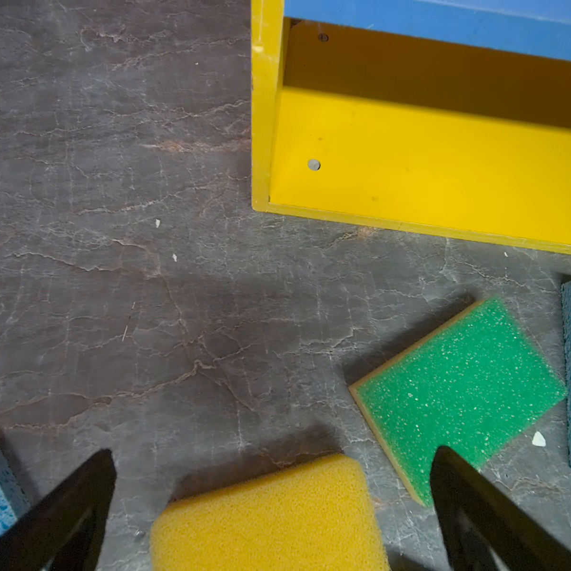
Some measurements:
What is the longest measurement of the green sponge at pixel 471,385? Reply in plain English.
Around 11.5 centimeters, longest side.
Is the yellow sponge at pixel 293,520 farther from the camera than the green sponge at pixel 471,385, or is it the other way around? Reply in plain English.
The green sponge is more distant.
